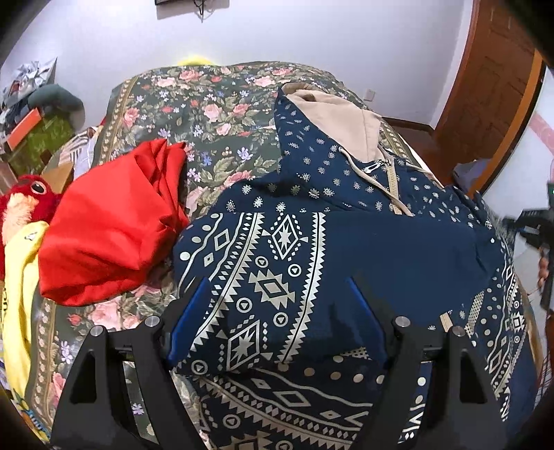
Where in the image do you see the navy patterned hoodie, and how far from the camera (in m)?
(346,242), 0.199 m

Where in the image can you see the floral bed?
[215, 114]

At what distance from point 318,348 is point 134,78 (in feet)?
2.211

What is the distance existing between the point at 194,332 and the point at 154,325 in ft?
0.070

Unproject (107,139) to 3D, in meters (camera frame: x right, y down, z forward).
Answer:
(-0.364, -0.180, 0.321)

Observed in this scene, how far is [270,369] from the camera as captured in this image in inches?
5.11

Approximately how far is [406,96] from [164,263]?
6.526ft

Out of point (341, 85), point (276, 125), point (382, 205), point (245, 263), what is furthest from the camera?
point (341, 85)

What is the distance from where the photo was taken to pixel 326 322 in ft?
0.508

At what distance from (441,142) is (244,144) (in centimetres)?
208.7

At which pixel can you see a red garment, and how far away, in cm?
(111, 225), 19.1 cm

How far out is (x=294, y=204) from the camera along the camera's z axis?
21.9 centimetres

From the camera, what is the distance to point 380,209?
0.231 m

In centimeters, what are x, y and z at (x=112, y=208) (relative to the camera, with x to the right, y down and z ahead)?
(-20.8, -1.8, 20.9)

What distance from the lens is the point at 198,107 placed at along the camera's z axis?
1.301 ft

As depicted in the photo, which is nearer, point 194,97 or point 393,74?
point 194,97

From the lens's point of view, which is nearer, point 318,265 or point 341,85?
point 318,265

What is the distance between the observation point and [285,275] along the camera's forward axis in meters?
0.175

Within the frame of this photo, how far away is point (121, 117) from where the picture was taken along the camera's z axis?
0.334 m

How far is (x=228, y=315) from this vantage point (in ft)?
0.460
